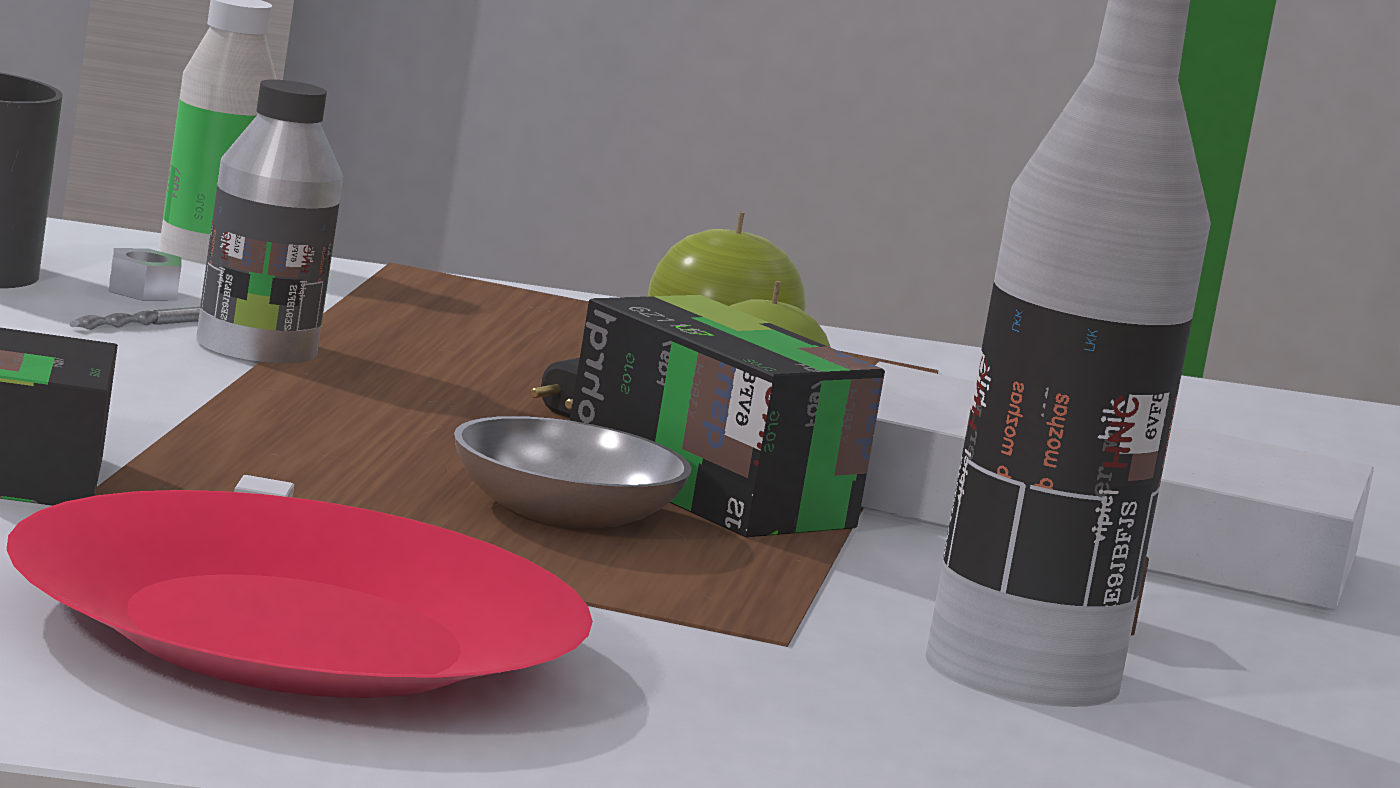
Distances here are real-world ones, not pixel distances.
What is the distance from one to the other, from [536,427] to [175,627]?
1.011 ft

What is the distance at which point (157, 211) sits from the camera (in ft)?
14.953

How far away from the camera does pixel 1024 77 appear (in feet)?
16.040

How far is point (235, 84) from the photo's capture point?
211.5 centimetres

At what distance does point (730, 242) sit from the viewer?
2048mm

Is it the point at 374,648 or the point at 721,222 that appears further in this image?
the point at 721,222

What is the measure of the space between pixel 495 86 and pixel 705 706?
11.811ft

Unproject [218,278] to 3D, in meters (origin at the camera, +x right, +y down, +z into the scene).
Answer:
(-0.216, -0.052, 1.956)

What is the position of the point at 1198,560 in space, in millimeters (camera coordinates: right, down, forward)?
(211, 71, 1850)

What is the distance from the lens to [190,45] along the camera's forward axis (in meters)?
4.517

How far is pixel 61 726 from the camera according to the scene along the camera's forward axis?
1442 mm

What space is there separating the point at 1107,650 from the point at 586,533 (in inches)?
9.26

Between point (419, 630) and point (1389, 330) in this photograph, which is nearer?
point (419, 630)

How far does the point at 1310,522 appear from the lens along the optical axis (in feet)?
6.024

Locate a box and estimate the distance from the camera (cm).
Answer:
(734, 409), 180.3 cm

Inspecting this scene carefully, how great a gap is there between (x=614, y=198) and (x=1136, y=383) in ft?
11.478

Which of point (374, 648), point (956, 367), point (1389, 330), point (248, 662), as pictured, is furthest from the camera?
point (1389, 330)

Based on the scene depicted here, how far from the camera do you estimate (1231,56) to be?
357.4cm
